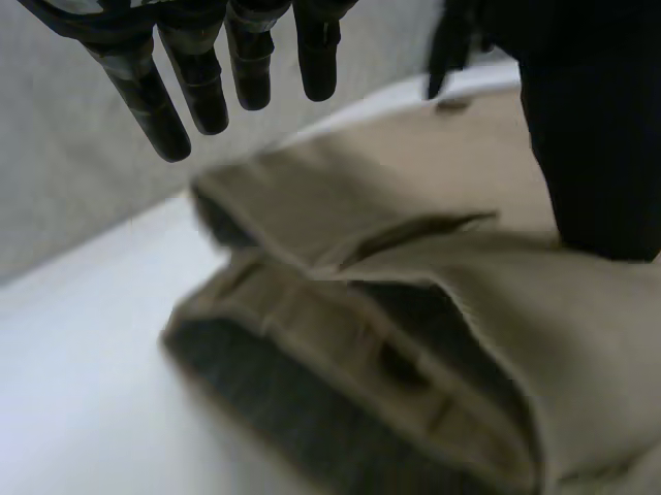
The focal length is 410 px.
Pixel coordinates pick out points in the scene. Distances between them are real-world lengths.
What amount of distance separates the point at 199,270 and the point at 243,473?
23.9 centimetres

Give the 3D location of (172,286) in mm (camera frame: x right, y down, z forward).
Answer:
(-164, 36, 418)

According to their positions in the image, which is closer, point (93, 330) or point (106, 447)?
point (106, 447)

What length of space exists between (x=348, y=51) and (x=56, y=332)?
2.250ft

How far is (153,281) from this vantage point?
1.415ft

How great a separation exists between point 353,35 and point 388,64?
110 millimetres

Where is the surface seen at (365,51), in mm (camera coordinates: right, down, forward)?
(68, -404, 813)

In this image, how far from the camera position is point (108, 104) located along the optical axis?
1.799 feet

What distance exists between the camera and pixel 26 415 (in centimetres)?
30.3

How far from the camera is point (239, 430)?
0.267 m

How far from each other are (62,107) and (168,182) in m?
0.161

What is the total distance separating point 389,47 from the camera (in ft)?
2.804

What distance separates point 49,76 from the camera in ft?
1.651

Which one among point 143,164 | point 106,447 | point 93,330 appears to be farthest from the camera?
point 143,164

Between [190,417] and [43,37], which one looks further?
[43,37]

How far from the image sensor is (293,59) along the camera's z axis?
0.714 m

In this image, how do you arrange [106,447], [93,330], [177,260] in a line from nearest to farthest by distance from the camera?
[106,447]
[93,330]
[177,260]

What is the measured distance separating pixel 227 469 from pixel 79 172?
18.46 inches

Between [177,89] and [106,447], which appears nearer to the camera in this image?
[106,447]

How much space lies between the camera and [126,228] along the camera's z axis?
56.1 centimetres

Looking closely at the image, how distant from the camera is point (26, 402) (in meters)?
0.314

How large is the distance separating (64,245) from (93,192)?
0.082 metres

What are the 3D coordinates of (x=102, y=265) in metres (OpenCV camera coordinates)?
(-0.274, 0.018, 0.482)
